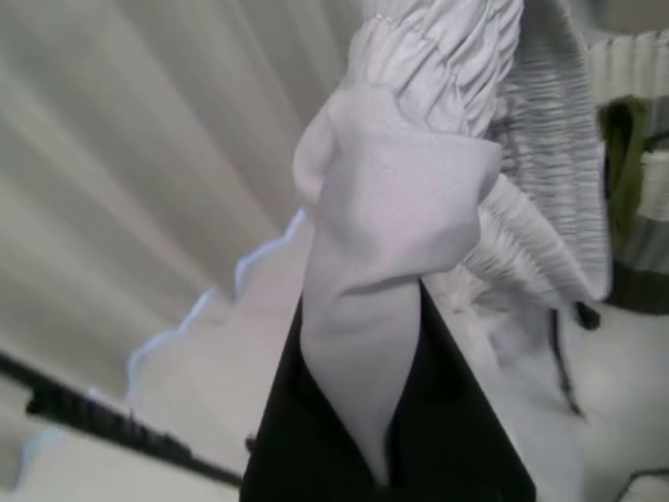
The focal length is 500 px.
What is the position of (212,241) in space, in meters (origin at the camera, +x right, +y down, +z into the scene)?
(-0.340, -0.027, 1.369)

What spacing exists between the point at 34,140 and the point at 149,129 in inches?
9.28

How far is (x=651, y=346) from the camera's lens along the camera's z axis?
1066mm

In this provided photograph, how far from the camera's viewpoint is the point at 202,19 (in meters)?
1.046

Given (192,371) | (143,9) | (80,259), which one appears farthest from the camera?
(192,371)

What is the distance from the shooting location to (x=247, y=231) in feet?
4.731

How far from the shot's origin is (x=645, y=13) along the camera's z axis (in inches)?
59.98

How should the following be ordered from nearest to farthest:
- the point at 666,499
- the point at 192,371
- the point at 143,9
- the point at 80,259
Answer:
1. the point at 666,499
2. the point at 143,9
3. the point at 80,259
4. the point at 192,371

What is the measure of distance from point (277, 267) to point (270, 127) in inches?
16.17

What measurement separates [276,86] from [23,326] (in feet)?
2.713

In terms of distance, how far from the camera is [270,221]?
1.460m

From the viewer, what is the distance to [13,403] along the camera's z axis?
1.229 m

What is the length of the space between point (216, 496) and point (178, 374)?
359 mm

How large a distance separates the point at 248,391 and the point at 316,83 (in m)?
0.813

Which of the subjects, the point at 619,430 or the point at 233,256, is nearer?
the point at 619,430

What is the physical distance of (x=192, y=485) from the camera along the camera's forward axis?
3.831 ft

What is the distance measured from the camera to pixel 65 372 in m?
1.216

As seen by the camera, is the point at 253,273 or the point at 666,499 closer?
the point at 666,499

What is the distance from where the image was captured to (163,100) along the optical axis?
1.085 m

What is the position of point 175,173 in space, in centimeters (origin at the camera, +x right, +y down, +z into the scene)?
(-39.0, -18.9, 120.5)

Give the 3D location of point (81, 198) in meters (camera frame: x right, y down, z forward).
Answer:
(-0.570, -0.119, 1.097)

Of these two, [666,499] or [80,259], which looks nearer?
[666,499]

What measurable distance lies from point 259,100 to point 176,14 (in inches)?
10.93
